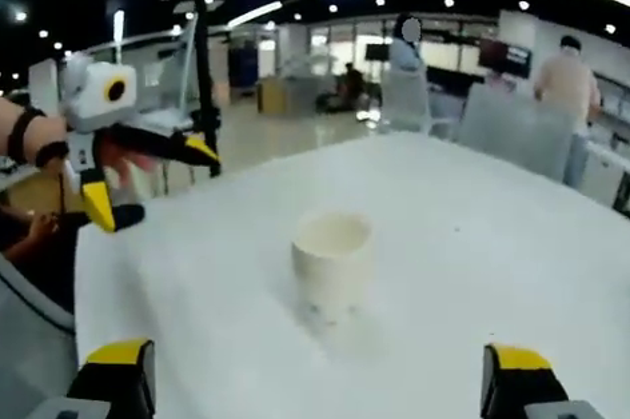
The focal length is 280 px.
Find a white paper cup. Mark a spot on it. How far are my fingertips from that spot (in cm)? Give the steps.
Where the fingertips would meet: pixel (340, 338), depth ~ 12.8 cm
White paper cup: pixel (333, 260), depth ~ 22.6 cm
Forward = object depth - fingertip depth = 22.6 - 12.8 = 9.8 cm
Right of the fingertips ~ 0.2 cm
Down from the fingertips ~ -2.5 cm
Straight-line distance = sqrt(forward**2 + right**2 + down**2) = sqrt(9.8**2 + 0.2**2 + (-2.5)**2) = 10.1 cm
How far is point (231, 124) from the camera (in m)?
4.808
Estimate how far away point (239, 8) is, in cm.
446.4
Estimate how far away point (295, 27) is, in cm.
485.3
